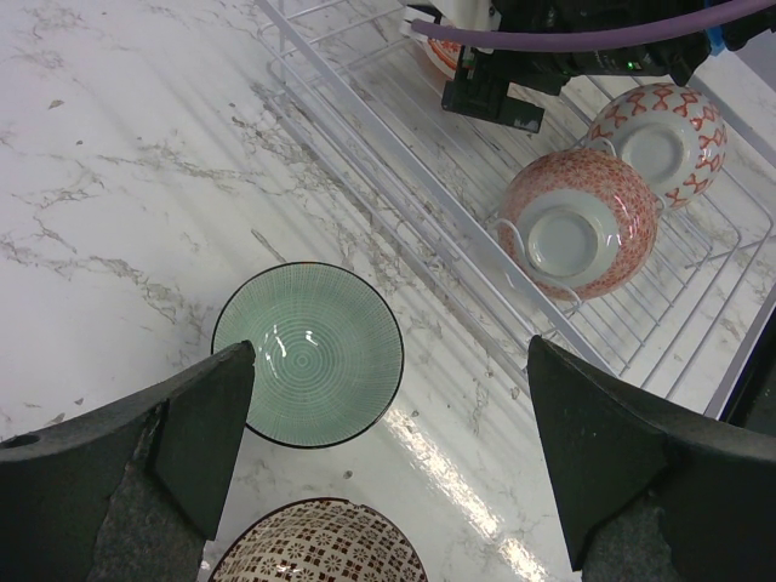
<question>What advance is still needed to bring the fingertips level with the green bowl seen at column 324, row 334? In metres, please. Number only.</question>
<answer>0.106</answer>
<question>Still short of the orange-and-white patterned bowl seen at column 577, row 221 after the jaws advance 0.08m straight ahead? Yes or no?</question>
<answer>yes</answer>
<question>What lateral correction lines the TCP up with the orange-and-white patterned bowl seen at column 577, row 221? In metres, please. Number only. Count left as positive.</question>
<answer>-0.121</answer>
<question>i need the depth for the brown patterned bowl seen at column 321, row 540
In metres, please. Number only.</question>
<answer>0.274</answer>
